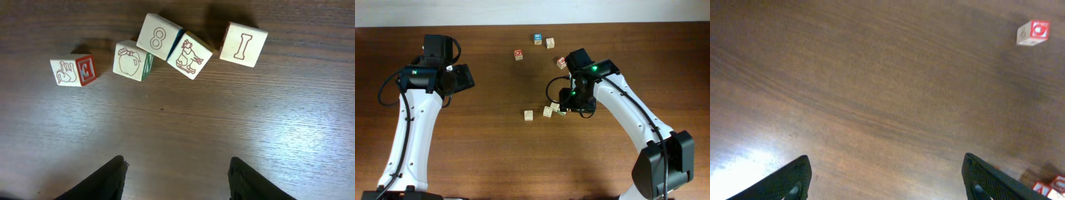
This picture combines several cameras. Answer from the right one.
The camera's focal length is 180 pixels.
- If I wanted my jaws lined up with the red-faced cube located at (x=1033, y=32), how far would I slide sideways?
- 24.0 centimetres to the right
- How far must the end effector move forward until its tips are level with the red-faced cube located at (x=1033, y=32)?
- approximately 24.3 centimetres
